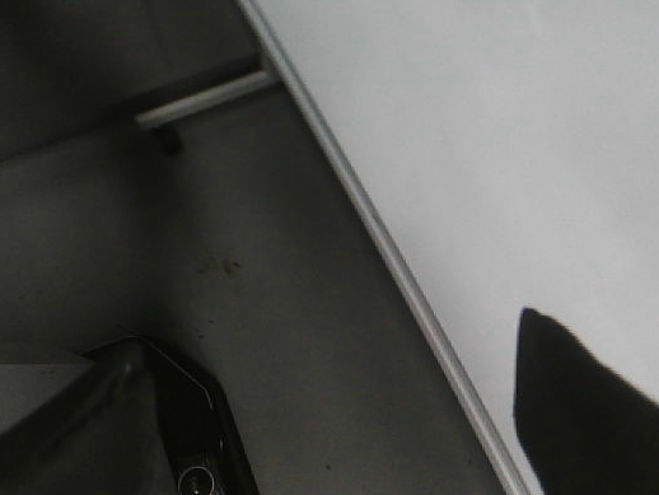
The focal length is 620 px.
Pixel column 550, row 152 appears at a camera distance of 36.5 cm.
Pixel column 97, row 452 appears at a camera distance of 9.0 cm.
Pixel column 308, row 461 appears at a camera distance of 104.6 cm.
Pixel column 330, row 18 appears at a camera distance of 49.3 cm.
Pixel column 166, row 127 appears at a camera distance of 123.3 cm.
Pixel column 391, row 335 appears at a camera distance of 112.4 cm.
